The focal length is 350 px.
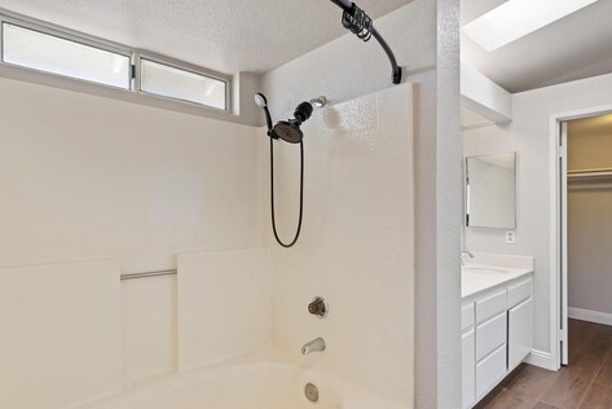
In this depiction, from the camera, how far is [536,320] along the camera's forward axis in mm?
3148

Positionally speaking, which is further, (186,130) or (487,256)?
(487,256)

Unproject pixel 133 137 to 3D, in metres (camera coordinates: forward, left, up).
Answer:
(1.64, 0.84, 0.32)

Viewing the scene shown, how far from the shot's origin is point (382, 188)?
5.10ft

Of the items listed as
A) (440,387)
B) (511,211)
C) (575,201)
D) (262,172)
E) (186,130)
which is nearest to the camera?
(440,387)

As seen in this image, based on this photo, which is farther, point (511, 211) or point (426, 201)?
point (511, 211)

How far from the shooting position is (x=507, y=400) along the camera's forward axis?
2.58m

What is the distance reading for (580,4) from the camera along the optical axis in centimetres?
242

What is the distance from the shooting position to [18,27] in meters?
1.54

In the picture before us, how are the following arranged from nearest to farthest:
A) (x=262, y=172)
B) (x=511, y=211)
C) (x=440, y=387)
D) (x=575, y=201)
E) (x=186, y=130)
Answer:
(x=440, y=387)
(x=186, y=130)
(x=262, y=172)
(x=511, y=211)
(x=575, y=201)

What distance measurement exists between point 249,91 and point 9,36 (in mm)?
1246

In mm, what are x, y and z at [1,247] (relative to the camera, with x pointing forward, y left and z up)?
(1297, 1198, -170)

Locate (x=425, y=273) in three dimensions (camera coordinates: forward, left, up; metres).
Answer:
(1.45, -0.48, -0.28)

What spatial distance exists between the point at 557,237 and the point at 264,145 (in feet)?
8.66

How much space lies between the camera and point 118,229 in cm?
160

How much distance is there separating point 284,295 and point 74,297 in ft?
3.53

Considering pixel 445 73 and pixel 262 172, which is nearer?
pixel 445 73

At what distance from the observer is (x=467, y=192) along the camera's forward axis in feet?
11.4

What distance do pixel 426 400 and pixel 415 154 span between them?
1016 millimetres

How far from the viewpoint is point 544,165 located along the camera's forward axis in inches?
123

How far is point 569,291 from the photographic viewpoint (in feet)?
14.9

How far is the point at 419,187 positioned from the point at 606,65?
315 centimetres

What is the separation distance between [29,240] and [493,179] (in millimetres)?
3534
